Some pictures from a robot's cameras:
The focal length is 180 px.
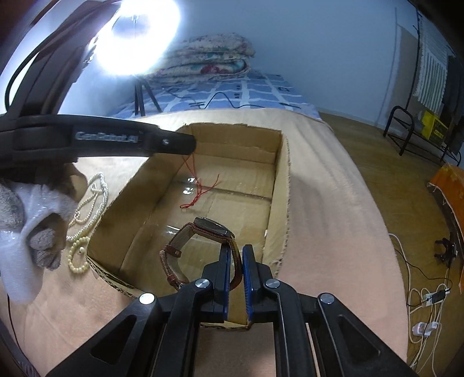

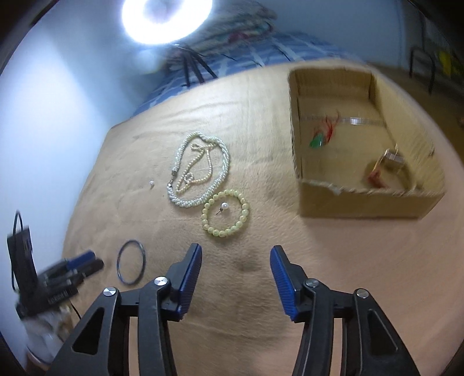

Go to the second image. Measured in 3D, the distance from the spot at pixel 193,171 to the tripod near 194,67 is 0.421 m.
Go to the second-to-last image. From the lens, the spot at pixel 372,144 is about 1.073 m away.
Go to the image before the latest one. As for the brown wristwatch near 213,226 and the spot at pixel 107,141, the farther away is the brown wristwatch near 213,226.
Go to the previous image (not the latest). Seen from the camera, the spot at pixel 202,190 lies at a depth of 0.253 m.
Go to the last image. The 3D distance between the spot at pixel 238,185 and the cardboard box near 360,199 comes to 0.146 m.
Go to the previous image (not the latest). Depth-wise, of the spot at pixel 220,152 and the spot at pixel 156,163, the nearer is the spot at pixel 156,163.
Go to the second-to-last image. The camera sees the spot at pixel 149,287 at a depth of 0.161 m.
